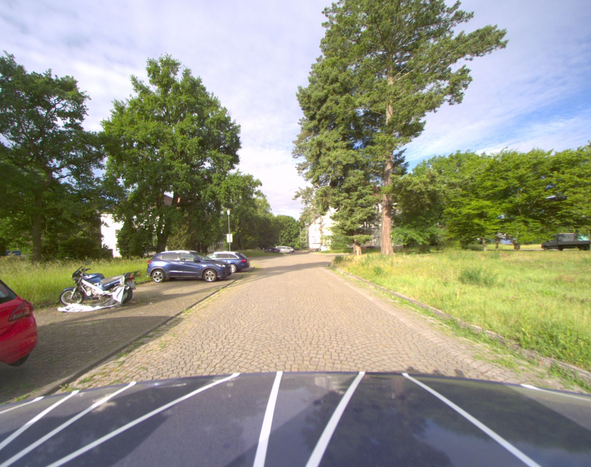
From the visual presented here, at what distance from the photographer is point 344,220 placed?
24.2 m

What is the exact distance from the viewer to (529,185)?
25367mm

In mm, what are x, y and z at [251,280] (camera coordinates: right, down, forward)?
(-2446, 2573, 13073)

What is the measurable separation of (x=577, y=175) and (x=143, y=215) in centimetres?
4442

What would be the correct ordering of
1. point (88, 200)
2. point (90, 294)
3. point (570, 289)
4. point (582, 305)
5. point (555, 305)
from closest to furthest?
1. point (582, 305)
2. point (555, 305)
3. point (90, 294)
4. point (570, 289)
5. point (88, 200)

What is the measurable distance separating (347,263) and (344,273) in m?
3.81

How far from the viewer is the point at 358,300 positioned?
7.62m

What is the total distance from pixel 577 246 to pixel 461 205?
15.9 meters

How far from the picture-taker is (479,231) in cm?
2905

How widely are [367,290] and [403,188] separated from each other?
1353 centimetres

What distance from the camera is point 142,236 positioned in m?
31.6

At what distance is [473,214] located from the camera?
30.1 metres

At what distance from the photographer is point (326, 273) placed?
15.4m

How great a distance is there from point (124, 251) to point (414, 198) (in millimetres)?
49034

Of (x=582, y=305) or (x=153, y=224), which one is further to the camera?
(x=153, y=224)

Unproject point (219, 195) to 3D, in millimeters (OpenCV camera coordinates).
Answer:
(-9898, -4822, 30998)

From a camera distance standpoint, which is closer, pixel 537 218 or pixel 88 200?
pixel 88 200

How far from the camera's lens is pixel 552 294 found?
7.15 meters

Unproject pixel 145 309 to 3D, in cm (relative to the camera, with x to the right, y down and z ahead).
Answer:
(-448, 227, 684)

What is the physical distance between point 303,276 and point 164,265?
23.5 ft

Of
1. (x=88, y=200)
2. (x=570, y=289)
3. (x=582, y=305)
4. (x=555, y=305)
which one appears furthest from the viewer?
(x=88, y=200)

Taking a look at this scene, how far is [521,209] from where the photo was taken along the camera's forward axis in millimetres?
29692
